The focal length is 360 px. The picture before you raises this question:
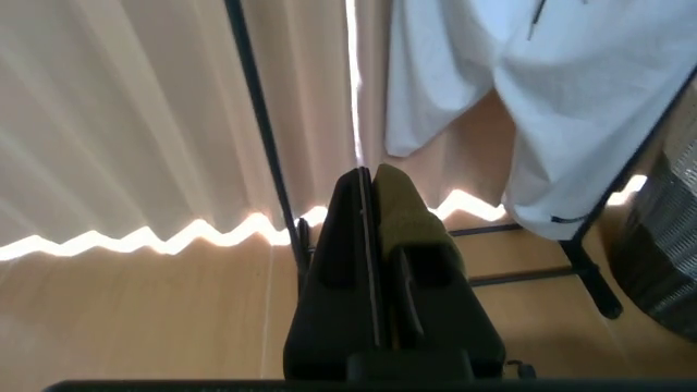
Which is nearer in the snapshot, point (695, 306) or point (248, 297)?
point (695, 306)

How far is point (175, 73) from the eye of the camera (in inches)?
30.01

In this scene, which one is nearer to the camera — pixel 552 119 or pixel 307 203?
pixel 552 119

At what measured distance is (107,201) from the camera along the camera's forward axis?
1065 millimetres

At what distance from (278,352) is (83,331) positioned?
22.58 inches

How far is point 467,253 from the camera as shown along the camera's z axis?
1.046 meters

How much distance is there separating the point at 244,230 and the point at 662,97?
3.501 ft

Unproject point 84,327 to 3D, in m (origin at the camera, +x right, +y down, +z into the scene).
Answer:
(-0.735, 0.375, 1.019)

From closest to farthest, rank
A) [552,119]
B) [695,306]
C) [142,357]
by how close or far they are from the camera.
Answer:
[552,119], [695,306], [142,357]

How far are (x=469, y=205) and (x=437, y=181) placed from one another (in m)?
0.182

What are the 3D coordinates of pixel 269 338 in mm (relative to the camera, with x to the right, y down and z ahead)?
(-194, 379, 954)

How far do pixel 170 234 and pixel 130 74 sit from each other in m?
0.586

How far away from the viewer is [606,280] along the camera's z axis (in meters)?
0.937

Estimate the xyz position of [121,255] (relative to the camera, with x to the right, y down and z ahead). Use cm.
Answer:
(-73.3, 19.7, 118.8)

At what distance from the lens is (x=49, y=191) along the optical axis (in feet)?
3.380

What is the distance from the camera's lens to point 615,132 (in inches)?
20.53

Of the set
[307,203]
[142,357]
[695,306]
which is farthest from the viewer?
[307,203]

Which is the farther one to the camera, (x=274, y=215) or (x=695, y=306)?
(x=274, y=215)

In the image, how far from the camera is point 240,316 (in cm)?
100.6

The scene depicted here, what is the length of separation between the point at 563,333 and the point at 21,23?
1333 mm

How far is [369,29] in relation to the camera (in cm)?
70.9

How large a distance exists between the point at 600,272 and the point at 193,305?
1137mm

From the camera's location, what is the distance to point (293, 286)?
1.048 metres
